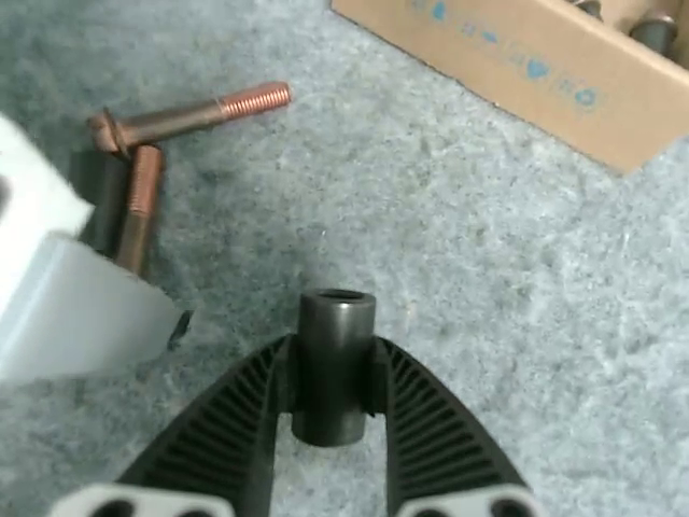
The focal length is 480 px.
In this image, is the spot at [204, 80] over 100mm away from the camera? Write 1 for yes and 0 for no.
1
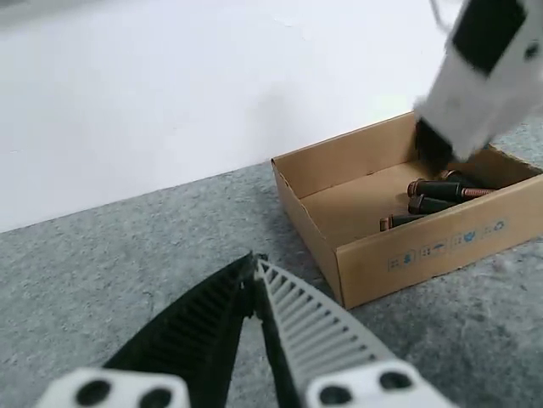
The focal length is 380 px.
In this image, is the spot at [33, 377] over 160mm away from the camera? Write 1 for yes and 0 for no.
1
